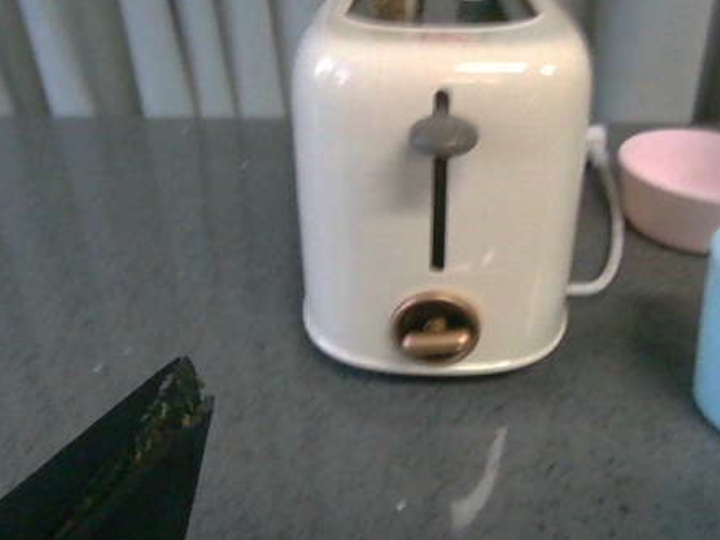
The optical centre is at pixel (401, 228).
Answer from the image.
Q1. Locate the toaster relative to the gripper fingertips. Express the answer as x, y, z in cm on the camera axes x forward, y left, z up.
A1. (12.5, -0.5, 5.8)

